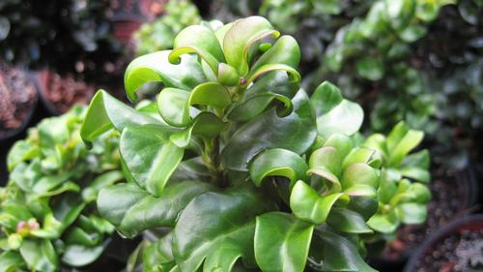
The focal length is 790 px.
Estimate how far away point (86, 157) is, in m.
0.53
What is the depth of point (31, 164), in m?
0.52
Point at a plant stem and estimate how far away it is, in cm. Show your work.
Pixel: (213, 160)
Edge pixels: (209, 139), (217, 185)
Span in the image = √((217 − 209)² + (185 − 139)²) = 47 px
Physical span ≈ 2.5 cm
Depth = focal length × physical span ÷ span in the image = 790 × 2.5 ÷ 47 = 42.0 cm
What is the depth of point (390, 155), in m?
0.55
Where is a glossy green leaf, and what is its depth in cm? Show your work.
Pixel: (146, 205)
Edge pixels: (100, 213), (213, 189)
Span in the image = √((213 − 100)² + (213 − 189)²) = 116 px
Physical span ≈ 6.1 cm
Depth = focal length × physical span ÷ span in the image = 790 × 6.1 ÷ 116 = 41.5 cm
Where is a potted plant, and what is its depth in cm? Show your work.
Pixel: (240, 159)
Edge pixels: (98, 92), (373, 231)
Span in the image = √((373 − 98)² + (231 − 92)²) = 308 px
Physical span ≈ 15.7 cm
Depth = focal length × physical span ÷ span in the image = 790 × 15.7 ÷ 308 = 40.3 cm
